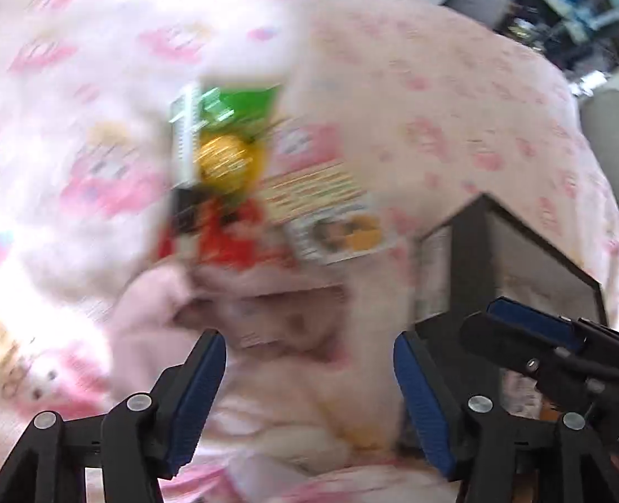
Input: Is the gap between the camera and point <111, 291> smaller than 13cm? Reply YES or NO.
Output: NO
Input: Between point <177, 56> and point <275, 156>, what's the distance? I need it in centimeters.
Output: Approximately 16.5cm.
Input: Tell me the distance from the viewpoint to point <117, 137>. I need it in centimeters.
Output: It's roughly 24.0cm from the lens.
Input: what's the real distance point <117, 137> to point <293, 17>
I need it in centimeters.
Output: About 29.3cm.
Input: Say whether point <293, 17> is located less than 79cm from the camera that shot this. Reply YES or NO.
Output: YES
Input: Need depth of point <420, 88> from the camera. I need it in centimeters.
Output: About 50.6cm.
